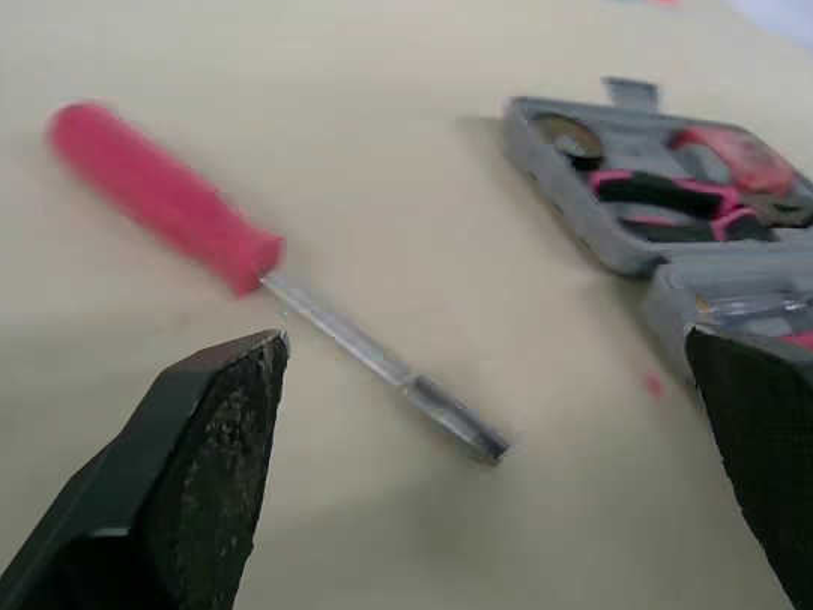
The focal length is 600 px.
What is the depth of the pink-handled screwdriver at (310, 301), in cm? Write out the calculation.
Physical span ≈ 16.6 cm
Edges: (54, 116), (508, 445)
Span in pixels = √((508 − 54)² + (445 − 116)²) = 561 px
Distance = focal length × physical span ÷ span in pixels = 600 × 16.6 ÷ 561 = 17.8 cm
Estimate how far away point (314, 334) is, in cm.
16.4
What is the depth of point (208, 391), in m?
0.070
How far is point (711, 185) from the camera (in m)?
0.289
